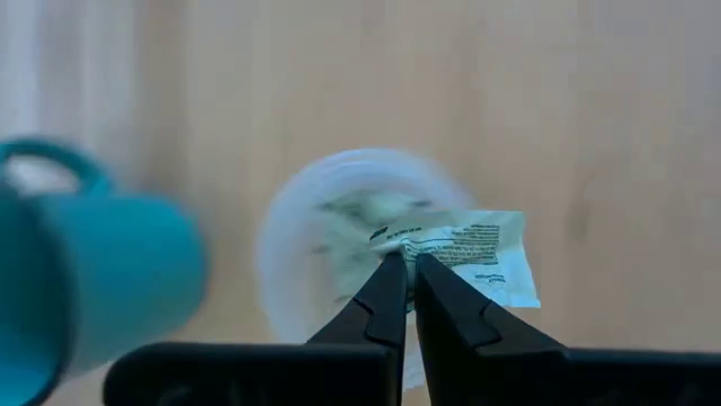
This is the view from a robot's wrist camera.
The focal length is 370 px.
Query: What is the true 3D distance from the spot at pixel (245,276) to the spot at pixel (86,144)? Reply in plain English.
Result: Straight line: 0.161 m.
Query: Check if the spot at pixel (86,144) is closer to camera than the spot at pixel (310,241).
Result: No.
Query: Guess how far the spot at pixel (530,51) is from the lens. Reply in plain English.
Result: About 0.191 m.
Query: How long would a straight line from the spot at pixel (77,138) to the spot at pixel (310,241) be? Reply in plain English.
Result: 0.200 m or so.
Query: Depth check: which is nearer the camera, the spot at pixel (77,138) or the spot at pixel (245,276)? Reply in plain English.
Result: The spot at pixel (245,276) is nearer.
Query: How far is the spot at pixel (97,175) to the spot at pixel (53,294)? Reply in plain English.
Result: I get 0.109 m.
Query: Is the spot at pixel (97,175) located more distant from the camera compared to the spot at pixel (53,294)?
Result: Yes.
